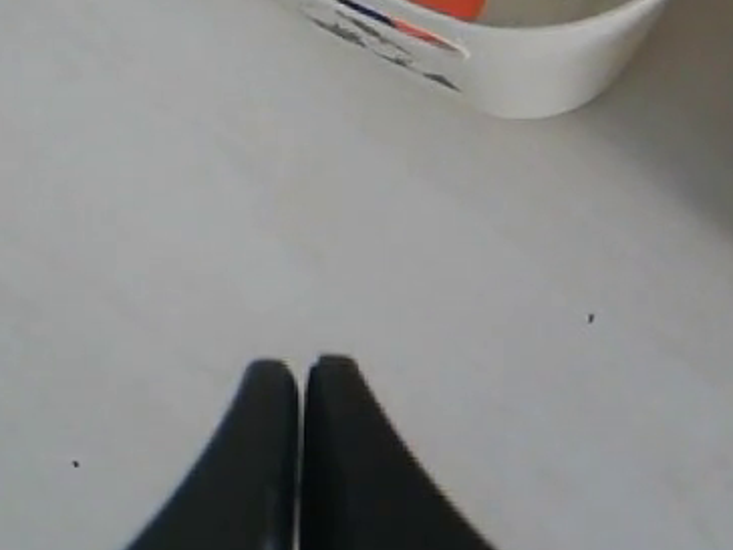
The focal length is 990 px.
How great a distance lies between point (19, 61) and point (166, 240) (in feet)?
0.365

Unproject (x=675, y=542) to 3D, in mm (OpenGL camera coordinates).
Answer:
(109, -94, -376)

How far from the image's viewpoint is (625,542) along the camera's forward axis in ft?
1.241

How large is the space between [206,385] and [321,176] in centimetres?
9.7

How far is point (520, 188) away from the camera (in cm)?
39.4

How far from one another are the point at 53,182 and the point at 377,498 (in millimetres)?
372

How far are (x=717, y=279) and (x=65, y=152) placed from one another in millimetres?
272

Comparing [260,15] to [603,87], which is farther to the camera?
[260,15]

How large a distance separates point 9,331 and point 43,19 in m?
0.141

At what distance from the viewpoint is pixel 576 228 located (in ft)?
1.278

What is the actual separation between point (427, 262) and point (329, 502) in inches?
12.23

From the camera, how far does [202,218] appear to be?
1.362ft

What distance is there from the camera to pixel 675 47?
0.389m

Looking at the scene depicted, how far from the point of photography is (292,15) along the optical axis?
41.6 cm

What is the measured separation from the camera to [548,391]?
38.7 cm

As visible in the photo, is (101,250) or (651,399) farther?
(101,250)

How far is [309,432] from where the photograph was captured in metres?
0.100

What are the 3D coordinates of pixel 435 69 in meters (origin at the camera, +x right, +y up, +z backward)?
(0.025, 0.074, -0.353)

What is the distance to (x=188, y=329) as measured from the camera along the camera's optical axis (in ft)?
1.351

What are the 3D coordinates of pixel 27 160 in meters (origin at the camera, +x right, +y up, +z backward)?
(-0.151, 0.051, -0.431)

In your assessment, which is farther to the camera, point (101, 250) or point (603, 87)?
point (101, 250)
